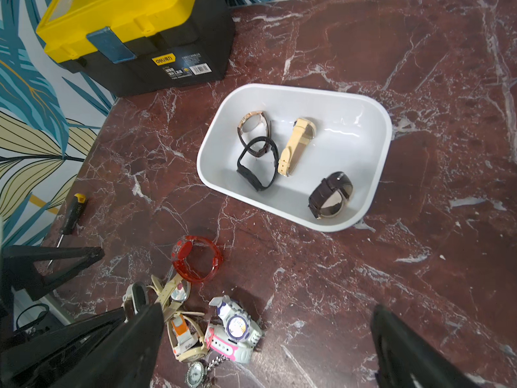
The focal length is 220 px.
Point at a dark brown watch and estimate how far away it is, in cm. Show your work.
Pixel: (330, 194)
Edges: (314, 216), (346, 175)
Apparent size = √((346 - 314)² + (216 - 175)²) = 52 px
True size ≈ 6.1 cm
Distance = focal length · true size / apparent size = 220 · 6.1 / 52 = 25.8 cm
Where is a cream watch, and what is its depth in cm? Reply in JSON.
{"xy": [297, 147], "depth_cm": 33.2}
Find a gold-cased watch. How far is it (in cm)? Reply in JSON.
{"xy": [253, 123], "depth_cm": 37.1}
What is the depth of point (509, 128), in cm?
25.8
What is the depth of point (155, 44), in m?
0.386
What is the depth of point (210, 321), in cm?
31.6
